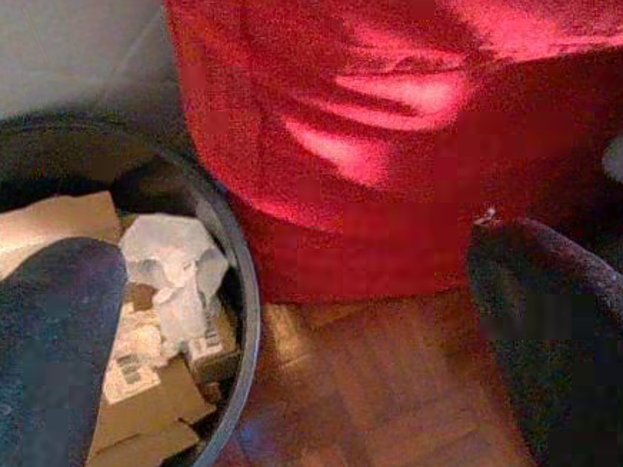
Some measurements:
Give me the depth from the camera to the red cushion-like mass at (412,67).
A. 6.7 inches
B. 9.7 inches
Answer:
B.
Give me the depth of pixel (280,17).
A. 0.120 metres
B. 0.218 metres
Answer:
B.
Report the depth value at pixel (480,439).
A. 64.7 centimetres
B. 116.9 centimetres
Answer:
A.
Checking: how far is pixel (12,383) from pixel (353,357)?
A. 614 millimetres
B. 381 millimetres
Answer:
A.
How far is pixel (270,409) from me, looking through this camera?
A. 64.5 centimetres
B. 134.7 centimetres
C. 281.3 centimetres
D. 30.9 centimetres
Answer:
A.
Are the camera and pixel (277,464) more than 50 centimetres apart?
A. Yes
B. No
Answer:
A.
